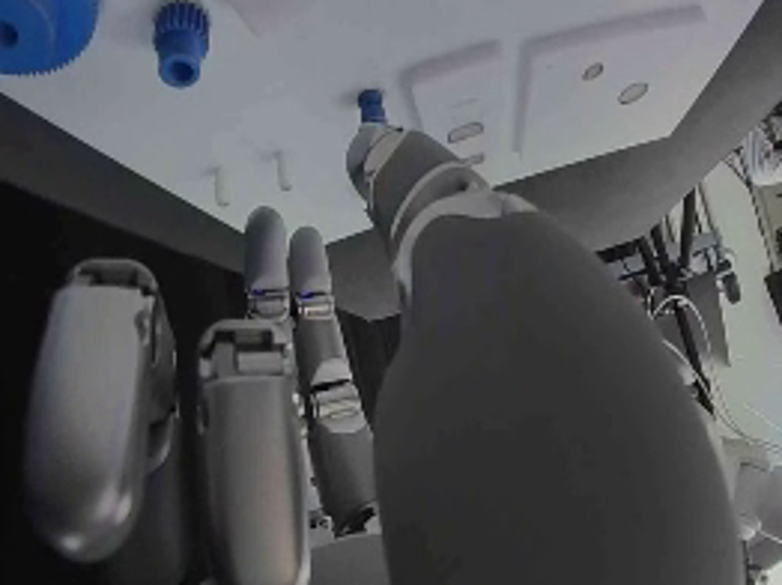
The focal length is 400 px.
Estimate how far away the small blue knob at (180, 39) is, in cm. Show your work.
Actual size ≈ 2.5 cm
Edges: (180, 1), (180, 85)
Size in pixels = 85 − 1 = 84 px
Depth = focal length × actual size ÷ size in pixels = 400 × 2.5 ÷ 84 = 11.9 cm
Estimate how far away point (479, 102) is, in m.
0.22
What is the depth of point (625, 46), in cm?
18.6
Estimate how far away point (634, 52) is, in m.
0.19
